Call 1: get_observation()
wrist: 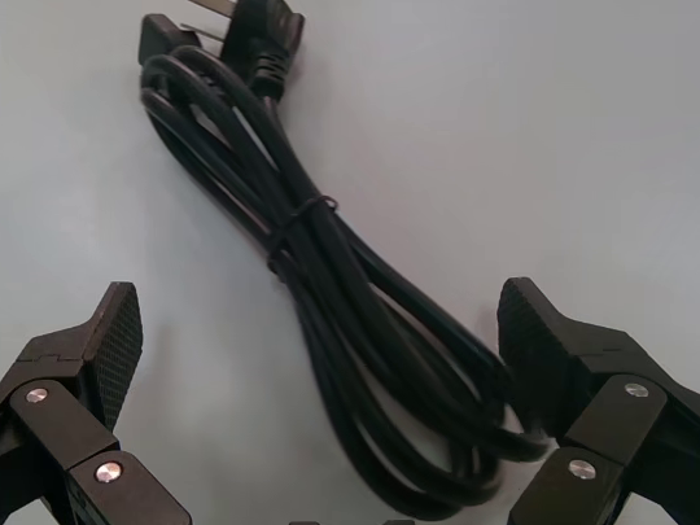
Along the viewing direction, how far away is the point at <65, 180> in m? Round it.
about 0.21 m

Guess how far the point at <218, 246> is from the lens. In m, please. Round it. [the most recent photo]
about 0.20 m

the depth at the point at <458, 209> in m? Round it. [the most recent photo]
about 0.21 m

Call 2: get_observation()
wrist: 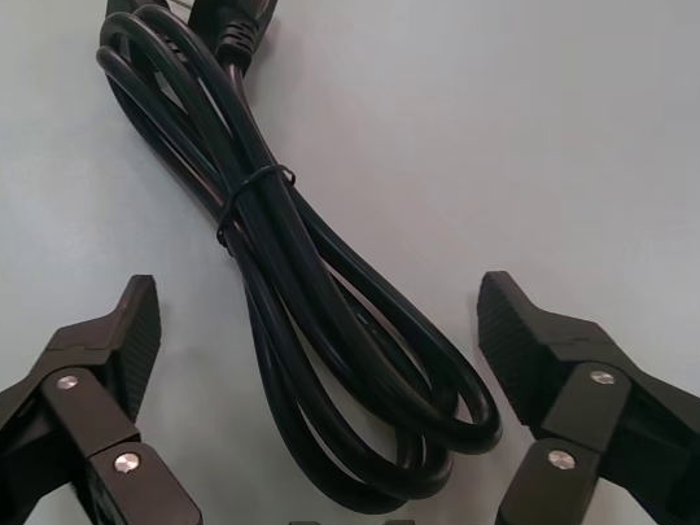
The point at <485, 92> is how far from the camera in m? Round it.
about 0.22 m

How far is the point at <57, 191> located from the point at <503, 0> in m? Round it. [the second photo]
about 0.19 m

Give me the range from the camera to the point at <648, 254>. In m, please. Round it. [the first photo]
about 0.20 m

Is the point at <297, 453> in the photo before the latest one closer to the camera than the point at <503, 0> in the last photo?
yes

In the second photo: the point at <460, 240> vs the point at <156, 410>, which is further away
the point at <460, 240>

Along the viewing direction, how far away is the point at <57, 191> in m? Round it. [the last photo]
about 0.19 m

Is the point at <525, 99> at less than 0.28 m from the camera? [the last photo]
yes

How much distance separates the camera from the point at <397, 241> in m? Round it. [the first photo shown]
about 0.20 m

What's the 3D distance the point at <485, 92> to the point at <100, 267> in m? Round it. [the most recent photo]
about 0.15 m

